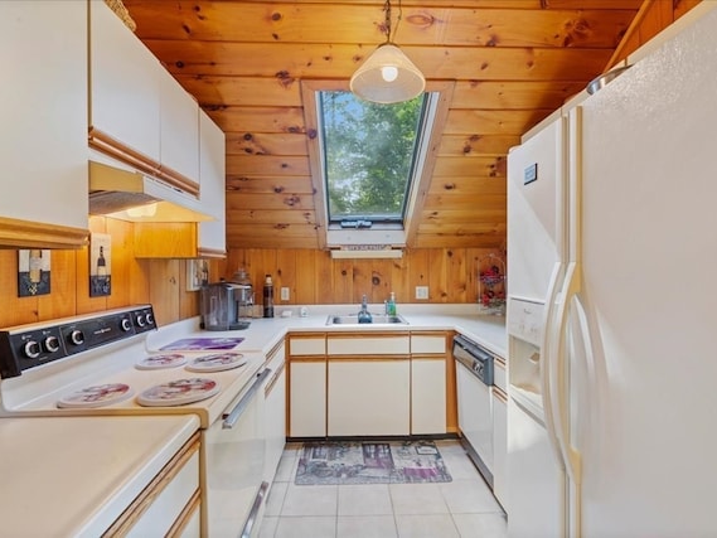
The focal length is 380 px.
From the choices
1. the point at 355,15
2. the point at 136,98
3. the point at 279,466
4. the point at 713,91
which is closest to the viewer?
the point at 713,91

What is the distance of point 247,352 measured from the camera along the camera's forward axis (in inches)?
70.0

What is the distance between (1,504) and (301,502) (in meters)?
1.64

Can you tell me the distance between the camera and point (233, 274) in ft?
10.2

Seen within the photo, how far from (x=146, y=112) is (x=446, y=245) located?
7.73ft

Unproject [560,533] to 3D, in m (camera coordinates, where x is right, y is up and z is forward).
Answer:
(0.56, -0.74, 1.06)

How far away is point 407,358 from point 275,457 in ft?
3.34

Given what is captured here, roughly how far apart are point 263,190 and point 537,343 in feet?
6.52

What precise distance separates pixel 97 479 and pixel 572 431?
1084 mm

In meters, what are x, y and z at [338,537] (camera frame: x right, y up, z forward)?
(-0.09, -1.24, 1.76)

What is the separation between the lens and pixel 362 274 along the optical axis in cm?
318

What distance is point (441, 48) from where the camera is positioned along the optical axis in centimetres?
187

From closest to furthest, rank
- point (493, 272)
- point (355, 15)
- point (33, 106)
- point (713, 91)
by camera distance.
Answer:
point (713, 91) → point (33, 106) → point (355, 15) → point (493, 272)

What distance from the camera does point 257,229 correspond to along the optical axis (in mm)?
2937

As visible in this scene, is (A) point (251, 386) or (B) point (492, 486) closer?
(A) point (251, 386)

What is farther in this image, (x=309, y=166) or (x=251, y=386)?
(x=309, y=166)

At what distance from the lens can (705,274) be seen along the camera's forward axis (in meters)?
0.62

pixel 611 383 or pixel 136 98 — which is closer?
pixel 611 383

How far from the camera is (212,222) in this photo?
1.97 metres

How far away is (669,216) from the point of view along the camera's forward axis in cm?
69

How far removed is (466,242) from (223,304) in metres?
1.92

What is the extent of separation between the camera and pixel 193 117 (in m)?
1.72

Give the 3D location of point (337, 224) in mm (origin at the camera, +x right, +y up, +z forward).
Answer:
(-171, 354, 3074)
